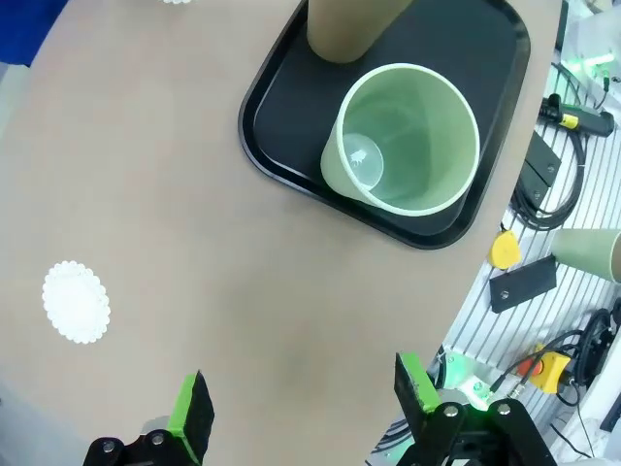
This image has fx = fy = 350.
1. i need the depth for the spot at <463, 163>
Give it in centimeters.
19.2 centimeters
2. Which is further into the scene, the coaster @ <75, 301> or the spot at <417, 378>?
the coaster @ <75, 301>
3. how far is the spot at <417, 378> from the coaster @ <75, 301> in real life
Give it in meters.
0.340 meters
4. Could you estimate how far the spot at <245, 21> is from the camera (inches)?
11.6 inches
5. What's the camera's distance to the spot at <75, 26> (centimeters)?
26.8 centimeters
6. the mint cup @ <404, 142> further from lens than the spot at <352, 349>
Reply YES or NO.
NO
